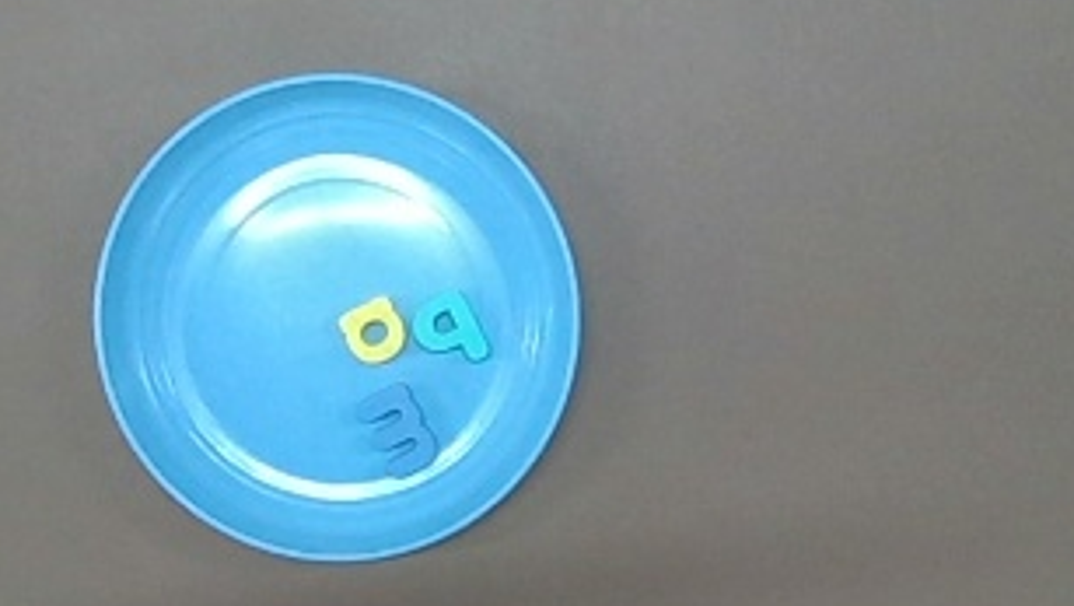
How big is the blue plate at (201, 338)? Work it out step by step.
Real span ≈ 19.8 cm
Edge pixels: (337, 75), (337, 562)
Span in the image = 562 − 75 = 487 px
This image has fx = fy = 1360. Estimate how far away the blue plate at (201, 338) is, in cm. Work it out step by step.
Distance from the camera = focal length × real span ÷ span in the image = 1360 × 19.8 ÷ 487 = 55.3 cm
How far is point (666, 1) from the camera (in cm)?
56.2
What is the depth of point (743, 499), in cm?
58.0
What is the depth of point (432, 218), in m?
0.563
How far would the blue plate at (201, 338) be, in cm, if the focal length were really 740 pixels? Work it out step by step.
Distance from the camera = focal length × real span ÷ span in the image = 740 × 19.8 ÷ 487 = 30.1 cm
